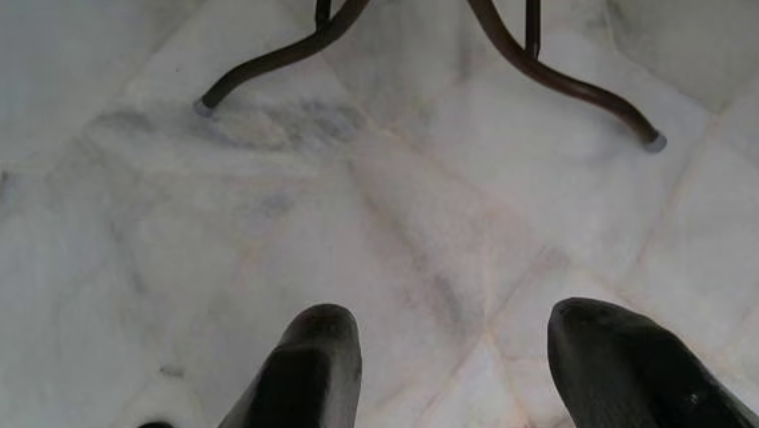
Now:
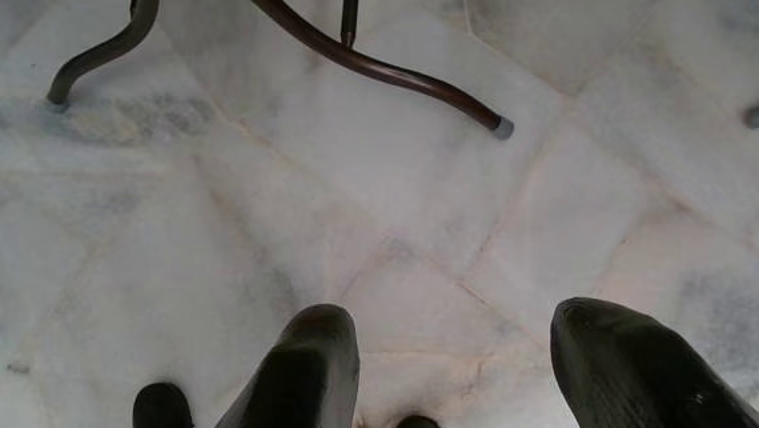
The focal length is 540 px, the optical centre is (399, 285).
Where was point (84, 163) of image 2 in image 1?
[233, 166]
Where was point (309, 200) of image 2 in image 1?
[465, 208]
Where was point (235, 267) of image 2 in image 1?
[392, 272]
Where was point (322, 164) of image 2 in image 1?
[477, 173]
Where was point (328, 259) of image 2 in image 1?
[487, 266]
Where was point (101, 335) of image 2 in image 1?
[258, 339]
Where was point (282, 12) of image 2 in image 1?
[491, 22]
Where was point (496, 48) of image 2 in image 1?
[640, 66]
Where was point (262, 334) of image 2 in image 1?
[424, 339]
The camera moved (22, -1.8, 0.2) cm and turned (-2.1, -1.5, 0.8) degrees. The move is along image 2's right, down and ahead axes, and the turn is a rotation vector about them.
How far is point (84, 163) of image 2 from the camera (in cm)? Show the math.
In image 1: (233, 166)
Lens distortion: small
With the camera's turn undone = (233, 166) rotated by (2.1, 1.5, -0.8) degrees = (245, 148)
Shift in x = 245 - 84 = 161 px
Pixels from centre = 245 - 399 = -154 px
Depth = (focal length * move right - pixels from centre * move ahead) / shift = (540 * 22 - (-154) * 0.2) / 161 = (11880 - (-30.8)) / 161 = 11910.8 / 161 = 74.0 cm
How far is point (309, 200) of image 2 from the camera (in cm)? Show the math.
In image 1: (465, 208)
Lens distortion: small
With the camera's turn undone = (465, 208) rotated by (2.1, 1.5, -0.8) degrees = (479, 186)
Shift in x = 479 - 309 = 170 px
Pixels from centre = 479 - 399 = 80 px
Depth = (focal length * move right - pixels from centre * move ahead) / shift = (540 * 22 - 80 * 0.2) / 170 = (11880 - 16) / 170 = 11864 / 170 = 69.8 cm
